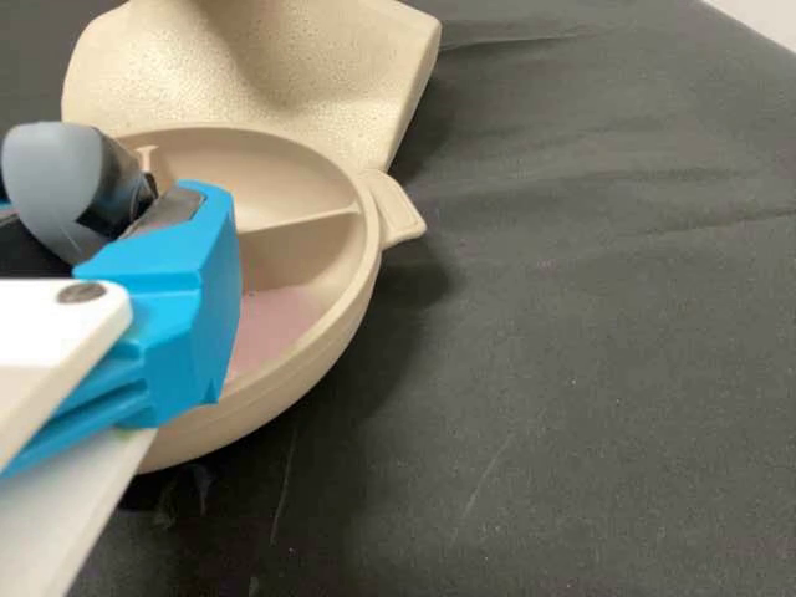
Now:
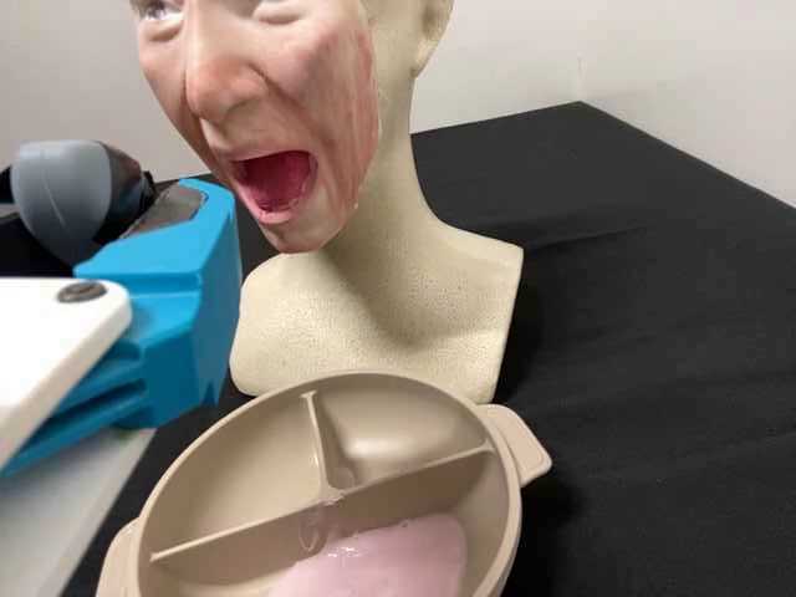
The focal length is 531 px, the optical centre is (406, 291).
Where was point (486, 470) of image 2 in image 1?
[350, 236]
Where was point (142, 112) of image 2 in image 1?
out of view
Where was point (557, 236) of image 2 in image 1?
[488, 36]
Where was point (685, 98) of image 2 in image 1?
out of view
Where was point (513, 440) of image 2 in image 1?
[385, 204]
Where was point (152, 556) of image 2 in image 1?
out of view
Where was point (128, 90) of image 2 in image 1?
out of view
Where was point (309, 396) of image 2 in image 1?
[146, 150]
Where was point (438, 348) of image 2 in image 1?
[320, 117]
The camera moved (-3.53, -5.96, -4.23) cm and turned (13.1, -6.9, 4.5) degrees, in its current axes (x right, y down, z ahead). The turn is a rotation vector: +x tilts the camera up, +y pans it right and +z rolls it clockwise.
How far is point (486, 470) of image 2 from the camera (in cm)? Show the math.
In image 1: (350, 236)
Lens distortion: small
Without the rotation = (350, 236) rotated by (-13.1, 6.9, -4.5) degrees = (415, 360)
Shift in y = 360 - 470 = -110 px
Pixels from centre = 360 - 291 = 69 px
Depth = (focal length · move down - pixels from centre · move ahead) / shift = (531 · (-5.96) - 69 · (-4.23)) / (-110) = (-3164.76 - (-291.87)) / (-110) = -2872.89 / (-110) = 26.1 cm
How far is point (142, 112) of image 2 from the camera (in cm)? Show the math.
In image 1: out of view, so can't triangulate
Estimated depth ≈ 88.6 cm
